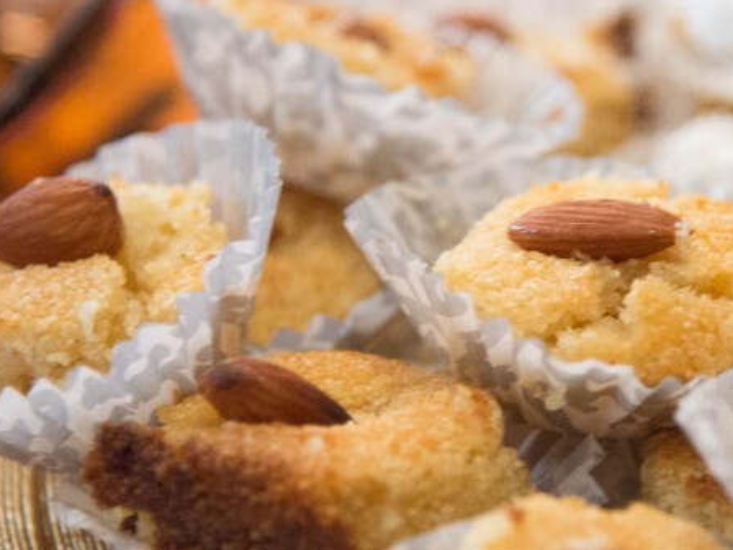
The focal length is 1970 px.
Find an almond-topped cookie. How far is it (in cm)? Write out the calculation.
Pixel: (306, 464)
Endpoints: (87, 483), (512, 450)
Size in the image = √((512 − 87)² + (483 − 450)²) = 426 px
True size ≈ 4.9 cm
Distance = focal length × true size ÷ size in the image = 1970 × 4.9 ÷ 426 = 22.7 cm
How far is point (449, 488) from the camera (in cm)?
22.9
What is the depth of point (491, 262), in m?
0.253
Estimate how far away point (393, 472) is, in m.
0.225
